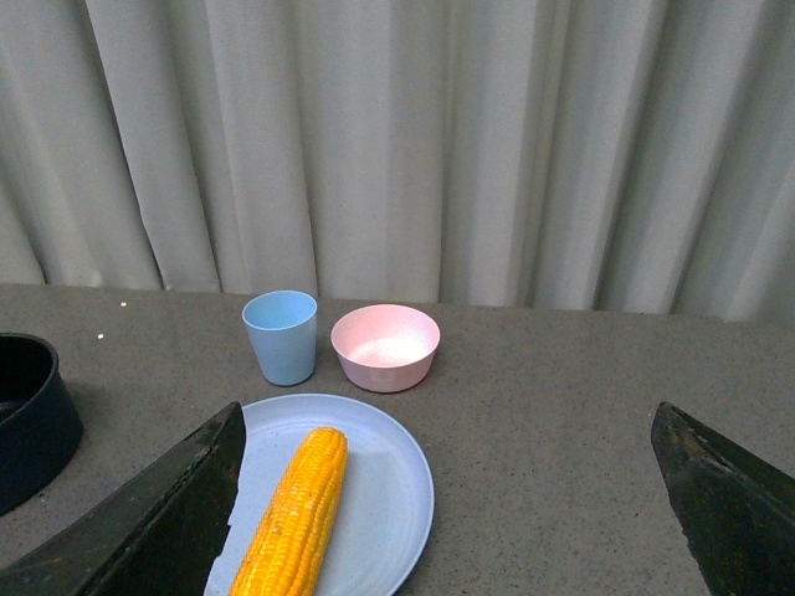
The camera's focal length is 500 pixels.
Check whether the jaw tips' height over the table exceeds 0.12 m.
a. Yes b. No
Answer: a
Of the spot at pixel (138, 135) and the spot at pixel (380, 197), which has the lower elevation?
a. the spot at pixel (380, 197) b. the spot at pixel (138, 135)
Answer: a
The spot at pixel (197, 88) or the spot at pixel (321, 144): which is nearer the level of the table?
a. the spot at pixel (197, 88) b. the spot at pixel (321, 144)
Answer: b
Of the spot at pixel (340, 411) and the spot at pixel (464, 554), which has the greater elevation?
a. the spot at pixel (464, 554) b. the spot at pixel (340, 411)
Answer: b
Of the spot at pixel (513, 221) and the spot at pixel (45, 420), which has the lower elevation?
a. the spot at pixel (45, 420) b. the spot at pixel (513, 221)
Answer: a
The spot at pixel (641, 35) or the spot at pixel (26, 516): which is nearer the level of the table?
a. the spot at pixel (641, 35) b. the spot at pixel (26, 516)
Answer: b
